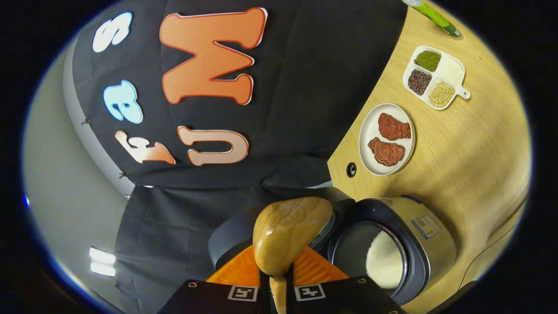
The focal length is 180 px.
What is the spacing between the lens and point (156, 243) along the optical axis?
0.794 m

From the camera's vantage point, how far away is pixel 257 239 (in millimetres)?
84

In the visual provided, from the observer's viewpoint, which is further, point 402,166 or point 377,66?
point 377,66

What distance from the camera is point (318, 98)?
54.2cm

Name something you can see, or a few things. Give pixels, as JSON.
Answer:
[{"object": "green bottle", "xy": [428, 11]}, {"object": "pot", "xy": [385, 259]}, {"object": "wooden table", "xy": [476, 153]}]

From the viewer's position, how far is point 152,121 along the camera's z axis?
20.92 inches

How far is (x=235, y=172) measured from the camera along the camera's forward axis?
86.6cm

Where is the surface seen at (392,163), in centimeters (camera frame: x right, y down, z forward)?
(29.5, 1.6, 37.4)

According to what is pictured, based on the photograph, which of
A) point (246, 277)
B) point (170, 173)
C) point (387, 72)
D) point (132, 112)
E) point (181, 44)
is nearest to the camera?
point (246, 277)

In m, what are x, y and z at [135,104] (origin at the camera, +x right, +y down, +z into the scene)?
(-0.539, -0.232, 0.449)

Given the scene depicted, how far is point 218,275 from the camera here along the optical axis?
0.248 ft

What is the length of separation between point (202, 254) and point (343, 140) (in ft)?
3.604

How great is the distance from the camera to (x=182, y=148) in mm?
671

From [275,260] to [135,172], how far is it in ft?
3.689

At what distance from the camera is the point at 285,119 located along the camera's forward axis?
607mm

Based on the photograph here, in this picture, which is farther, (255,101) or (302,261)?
(255,101)

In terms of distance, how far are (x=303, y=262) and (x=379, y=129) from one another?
1.550ft

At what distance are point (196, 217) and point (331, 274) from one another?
3.407 ft
